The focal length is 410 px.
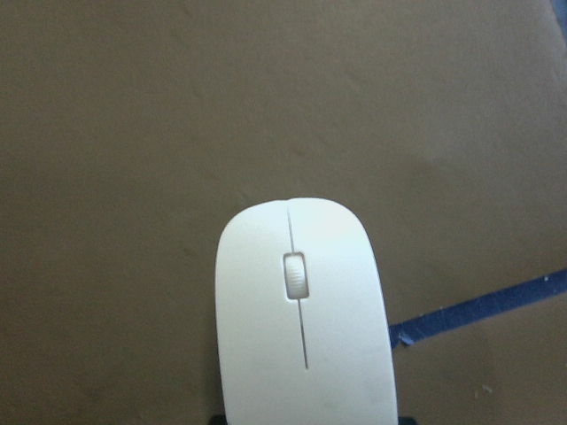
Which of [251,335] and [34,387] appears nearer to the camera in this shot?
[251,335]

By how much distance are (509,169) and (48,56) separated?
22.2 cm

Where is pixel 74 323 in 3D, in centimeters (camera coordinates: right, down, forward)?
(-9.3, 4.8, 18.2)

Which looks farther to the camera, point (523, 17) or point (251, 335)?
point (523, 17)

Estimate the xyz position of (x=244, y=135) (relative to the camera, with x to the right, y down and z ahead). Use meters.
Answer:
(-0.018, -0.037, 0.191)

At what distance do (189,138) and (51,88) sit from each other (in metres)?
0.069

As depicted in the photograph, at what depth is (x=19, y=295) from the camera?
0.183 m

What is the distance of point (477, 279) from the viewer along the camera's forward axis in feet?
0.609

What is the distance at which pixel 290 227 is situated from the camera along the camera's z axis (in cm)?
13.7

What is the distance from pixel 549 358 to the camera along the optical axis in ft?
0.599

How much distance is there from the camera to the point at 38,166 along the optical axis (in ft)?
0.618

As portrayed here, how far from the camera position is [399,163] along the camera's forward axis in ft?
0.625

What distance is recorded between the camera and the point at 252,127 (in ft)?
0.628

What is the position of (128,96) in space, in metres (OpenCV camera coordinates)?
(-0.072, -0.055, 0.192)

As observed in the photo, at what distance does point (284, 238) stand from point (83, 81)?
13.0 centimetres

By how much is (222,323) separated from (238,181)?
0.077 m

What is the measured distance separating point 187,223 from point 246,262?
0.063m

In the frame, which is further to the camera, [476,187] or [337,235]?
[476,187]

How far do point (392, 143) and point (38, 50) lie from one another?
172mm

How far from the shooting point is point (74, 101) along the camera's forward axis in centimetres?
19.2

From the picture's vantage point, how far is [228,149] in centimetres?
19.0
